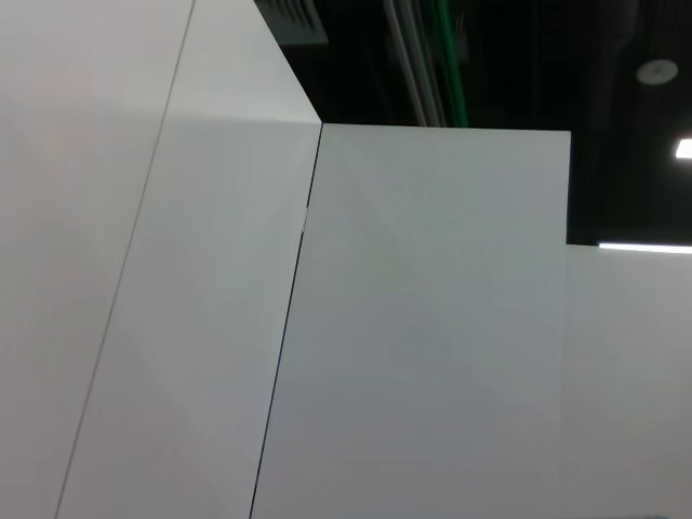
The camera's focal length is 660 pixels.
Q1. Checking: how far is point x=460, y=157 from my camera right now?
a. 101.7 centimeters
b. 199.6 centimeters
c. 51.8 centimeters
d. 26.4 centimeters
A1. a. 101.7 centimeters

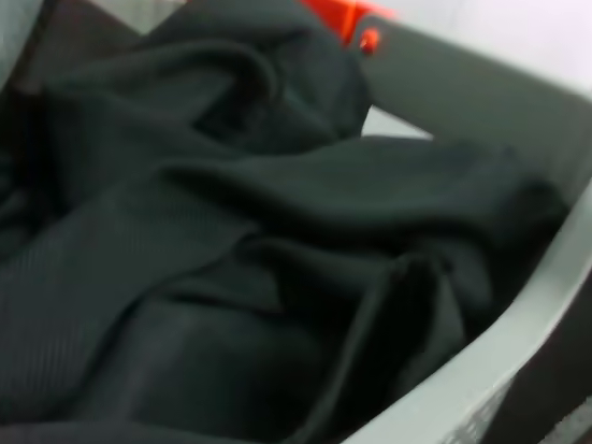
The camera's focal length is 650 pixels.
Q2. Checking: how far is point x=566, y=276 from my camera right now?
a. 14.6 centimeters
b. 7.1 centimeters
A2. a. 14.6 centimeters

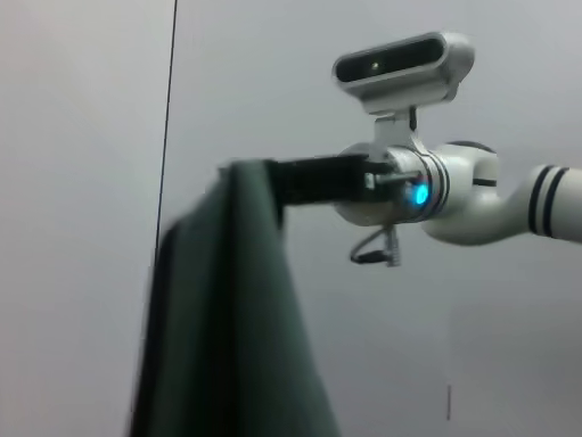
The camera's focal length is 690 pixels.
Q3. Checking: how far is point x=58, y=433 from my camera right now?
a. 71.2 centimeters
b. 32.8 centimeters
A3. a. 71.2 centimeters

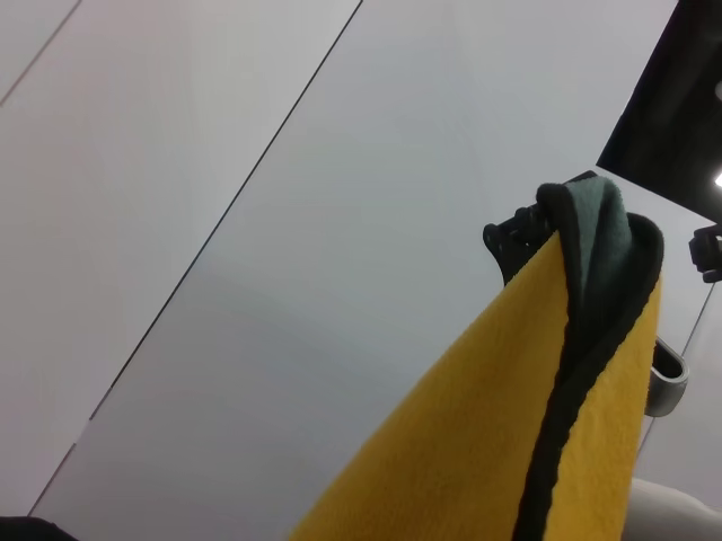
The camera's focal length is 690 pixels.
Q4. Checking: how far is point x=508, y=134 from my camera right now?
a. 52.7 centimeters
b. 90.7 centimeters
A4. b. 90.7 centimeters

